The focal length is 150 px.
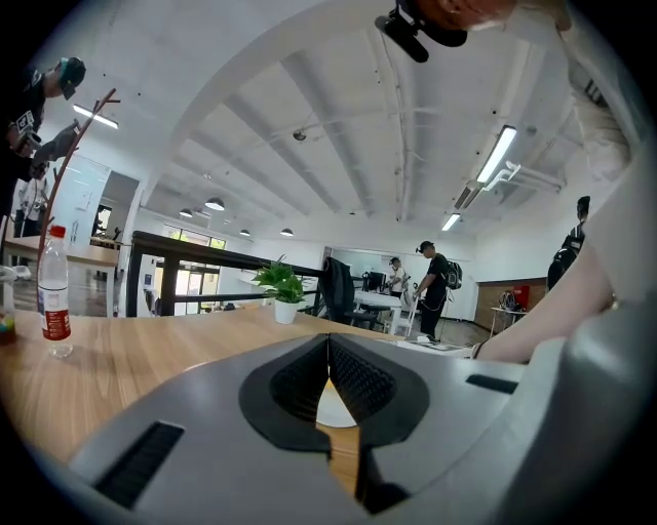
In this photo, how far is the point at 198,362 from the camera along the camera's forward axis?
24.5 cm

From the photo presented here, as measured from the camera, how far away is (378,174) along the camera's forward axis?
3498mm

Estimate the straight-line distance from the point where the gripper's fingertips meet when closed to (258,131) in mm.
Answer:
3827

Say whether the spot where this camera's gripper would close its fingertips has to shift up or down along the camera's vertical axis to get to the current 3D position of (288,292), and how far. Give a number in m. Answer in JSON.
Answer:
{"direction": "down", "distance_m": 0.075}

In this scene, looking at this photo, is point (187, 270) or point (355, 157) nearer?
point (355, 157)

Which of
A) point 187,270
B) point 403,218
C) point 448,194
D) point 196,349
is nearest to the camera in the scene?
point 196,349

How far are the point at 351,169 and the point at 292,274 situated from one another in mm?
3682

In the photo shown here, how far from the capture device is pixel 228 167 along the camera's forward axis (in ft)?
12.079

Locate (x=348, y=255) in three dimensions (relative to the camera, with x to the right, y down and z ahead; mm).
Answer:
(806, -201, 5975)

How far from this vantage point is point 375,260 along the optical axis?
5553mm

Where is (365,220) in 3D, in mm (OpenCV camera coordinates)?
(1436, -1511, 5641)

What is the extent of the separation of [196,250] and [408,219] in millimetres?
5891

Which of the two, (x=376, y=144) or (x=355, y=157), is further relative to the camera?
(x=355, y=157)

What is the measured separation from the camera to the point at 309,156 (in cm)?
331.6

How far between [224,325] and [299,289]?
0.317 metres

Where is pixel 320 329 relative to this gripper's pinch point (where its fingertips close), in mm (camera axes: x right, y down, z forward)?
(-38, 246, 531)

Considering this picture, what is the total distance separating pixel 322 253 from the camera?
598.9 centimetres

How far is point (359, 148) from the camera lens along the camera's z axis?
9.032 ft

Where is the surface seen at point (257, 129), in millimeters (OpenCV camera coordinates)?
(-1420, -2654, 2410)

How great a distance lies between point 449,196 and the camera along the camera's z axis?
10.506 feet

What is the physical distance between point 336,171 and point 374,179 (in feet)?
3.380

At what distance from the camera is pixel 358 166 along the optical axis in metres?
3.346

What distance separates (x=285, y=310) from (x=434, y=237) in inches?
225.34

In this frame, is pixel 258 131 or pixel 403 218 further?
pixel 403 218

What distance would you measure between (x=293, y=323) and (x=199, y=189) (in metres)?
6.710

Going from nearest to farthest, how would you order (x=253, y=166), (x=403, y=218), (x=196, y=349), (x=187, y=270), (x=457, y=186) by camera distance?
(x=196, y=349), (x=457, y=186), (x=253, y=166), (x=403, y=218), (x=187, y=270)

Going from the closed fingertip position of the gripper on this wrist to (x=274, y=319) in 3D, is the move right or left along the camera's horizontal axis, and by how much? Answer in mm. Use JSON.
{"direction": "left", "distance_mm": 246}
